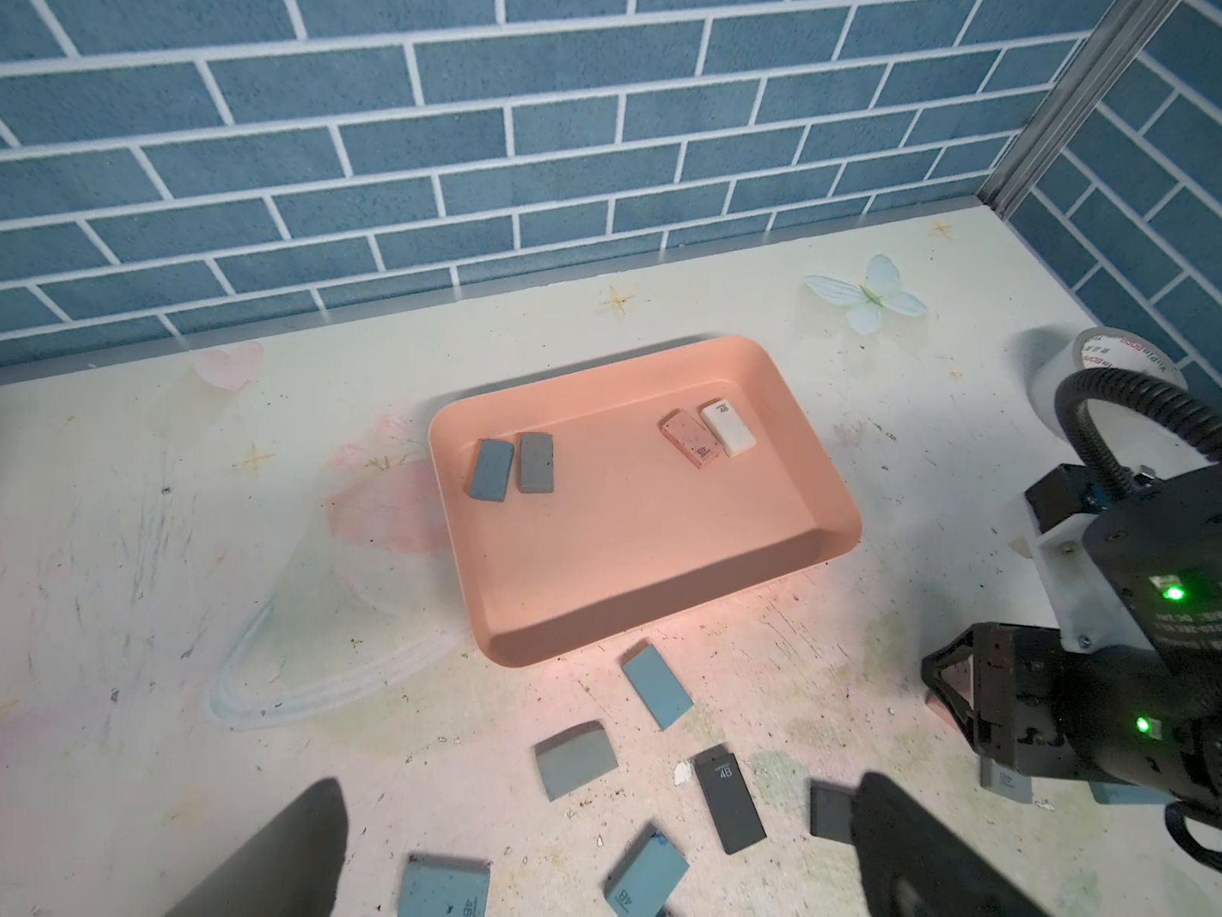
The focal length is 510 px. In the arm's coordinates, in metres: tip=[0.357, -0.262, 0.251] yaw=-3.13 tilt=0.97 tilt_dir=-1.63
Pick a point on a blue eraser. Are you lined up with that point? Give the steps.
Blue eraser: pixel (668, 701)
Going straight down, the gripper lands at: (561, 788)
Offset right in the picture ≈ 0.066 m
Offset up in the picture ≈ 0.045 m
Picture right, in the arm's axes = (cos(yaw), sin(yaw)) = (cos(-3.13), sin(-3.13)) = (-1.000, -0.012)
Picture up, in the arm's axes = (-sin(yaw), cos(yaw)) = (0.012, -1.000)
Move = offset right × picture right + offset up × picture up = 0.066 × (-1.000, -0.012) + 0.045 × (0.012, -1.000) = (-0.065, -0.046) m
Target = tip + move = (0.357, -0.262) + (-0.065, -0.046) = (0.292, -0.308) m
Distance to move = √((-0.065)² + (-0.046)²) = 0.080 m
Lined up (within 0.02 m)? 0.080 ≥ 0.02, so no
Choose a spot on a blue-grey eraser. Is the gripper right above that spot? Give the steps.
Blue-grey eraser: pixel (642, 886)
Going straight down, the gripper lands at: (561, 788)
Offset right in the picture ≈ 0.045 m
Offset up in the picture ≈ -0.045 m
Picture right, in the arm's axes = (cos(yaw), sin(yaw)) = (cos(-3.13), sin(-3.13)) = (-1.000, -0.012)
Picture up, in the arm's axes = (-sin(yaw), cos(yaw)) = (0.012, -1.000)
Move = offset right × picture right + offset up × picture up = 0.045 × (-1.000, -0.012) + (-0.045) × (0.012, -1.000) = (-0.046, 0.044) m
Target = tip + move = (0.357, -0.262) + (-0.046, 0.044) = (0.311, -0.218) m
Distance to move = √((-0.046)² + 0.044²) = 0.064 m
Lined up (within 0.02 m)? 0.064 ≥ 0.02, so no
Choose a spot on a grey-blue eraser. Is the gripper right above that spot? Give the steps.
Grey-blue eraser: pixel (495, 453)
Going straight down, the gripper lands at: (561, 788)
Offset right in the picture ≈ -0.058 m
Offset up in the picture ≈ 0.210 m
Picture right, in the arm's axes = (cos(yaw), sin(yaw)) = (cos(-3.13), sin(-3.13)) = (-1.000, -0.012)
Picture up, in the arm's axes = (-sin(yaw), cos(yaw)) = (0.012, -1.000)
Move = offset right × picture right + offset up × picture up = -0.058 × (-1.000, -0.012) + 0.210 × (0.012, -1.000) = (0.061, -0.209) m
Target = tip + move = (0.357, -0.262) + (0.061, -0.209) = (0.418, -0.471) m
Distance to move = √(0.061² + (-0.209)²) = 0.218 m
Lined up (within 0.02 m)? 0.218 ≥ 0.02, so no
